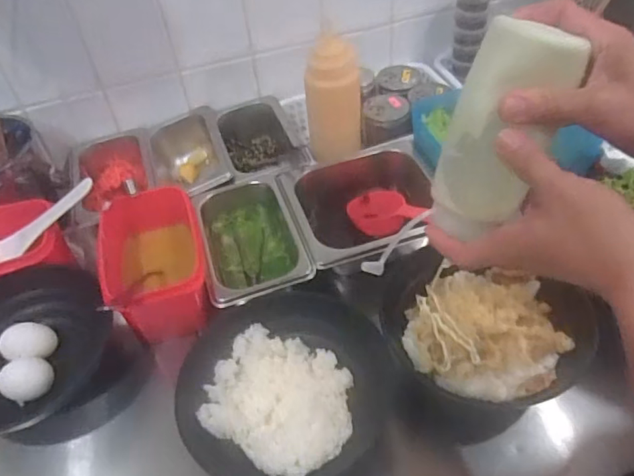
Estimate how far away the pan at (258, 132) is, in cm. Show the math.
Endpoints: (248, 101), (272, 170)
Physical span ≈ 10.1 cm
Span in pixels = √((272 - 248)² + (170 - 101)²) = 73 px
Focal length ≈ 540 px
Depth = focal length × physical span / span in pixels = 540 × 10.1 / 73 = 74.7 cm
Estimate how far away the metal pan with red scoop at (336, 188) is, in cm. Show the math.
Endpoints: (296, 224), (429, 186)
Physical span ≈ 16.5 cm
Span in pixels = √((429 - 296)² + (224 - 186)²) = 138 px
Depth = focal length × physical span / span in pixels = 540 × 16.5 / 138 = 64.6 cm
